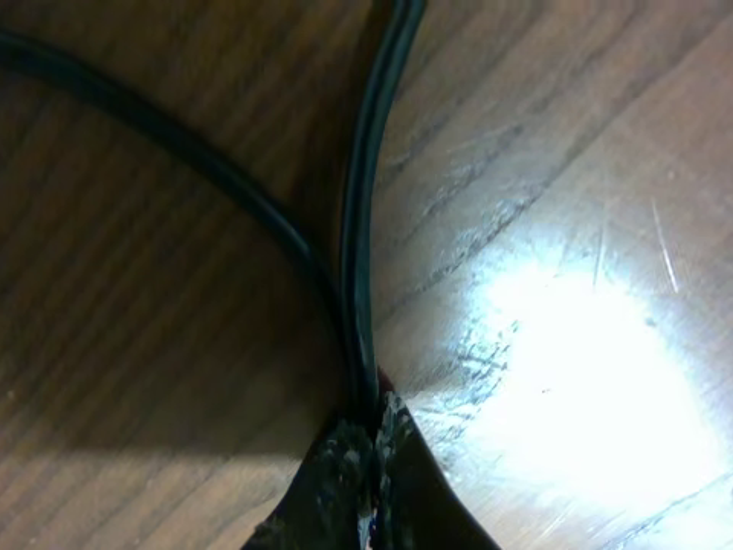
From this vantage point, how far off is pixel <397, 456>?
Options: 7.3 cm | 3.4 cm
7.3 cm

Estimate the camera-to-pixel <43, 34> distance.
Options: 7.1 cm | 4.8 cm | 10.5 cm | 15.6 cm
7.1 cm

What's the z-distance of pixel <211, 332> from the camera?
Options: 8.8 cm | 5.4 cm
8.8 cm

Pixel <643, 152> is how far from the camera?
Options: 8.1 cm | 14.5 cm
8.1 cm

